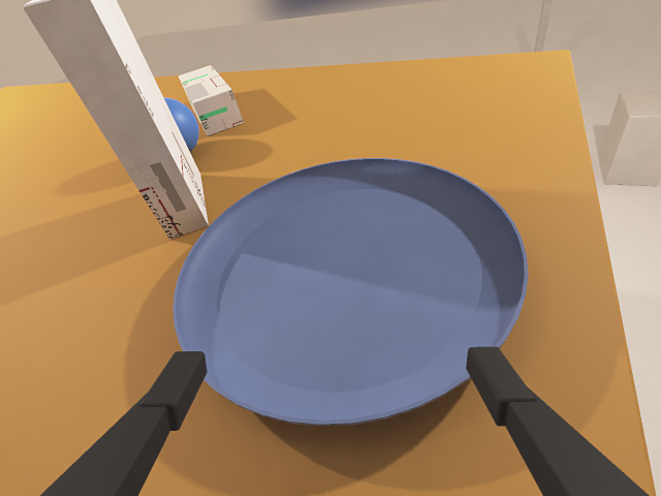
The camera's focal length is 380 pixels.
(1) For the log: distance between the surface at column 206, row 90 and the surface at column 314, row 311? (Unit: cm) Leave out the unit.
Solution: 31
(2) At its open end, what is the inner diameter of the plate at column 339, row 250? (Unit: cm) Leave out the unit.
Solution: 19
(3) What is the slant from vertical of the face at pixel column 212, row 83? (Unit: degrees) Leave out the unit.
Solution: 90
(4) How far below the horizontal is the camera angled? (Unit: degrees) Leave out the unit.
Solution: 43
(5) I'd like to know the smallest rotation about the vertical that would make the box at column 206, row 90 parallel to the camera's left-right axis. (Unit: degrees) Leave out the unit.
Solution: 65
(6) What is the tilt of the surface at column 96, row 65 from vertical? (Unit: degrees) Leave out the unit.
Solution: 0
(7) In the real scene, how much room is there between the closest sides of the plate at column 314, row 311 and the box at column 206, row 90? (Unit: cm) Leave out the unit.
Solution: 16
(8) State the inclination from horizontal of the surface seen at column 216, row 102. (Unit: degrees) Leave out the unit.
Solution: 90
